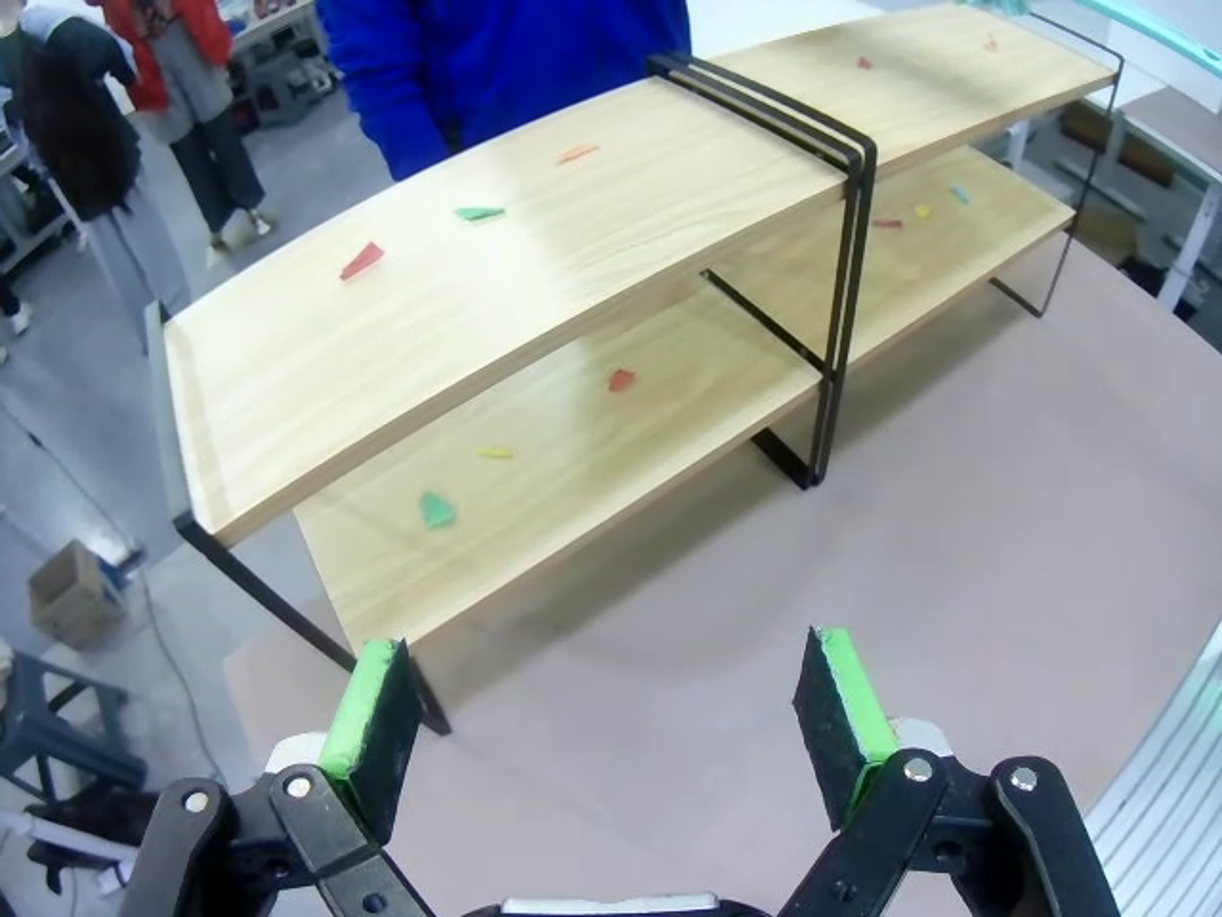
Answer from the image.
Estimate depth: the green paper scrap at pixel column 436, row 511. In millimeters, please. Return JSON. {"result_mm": 492}
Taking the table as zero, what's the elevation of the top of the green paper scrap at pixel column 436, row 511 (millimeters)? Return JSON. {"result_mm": 159}
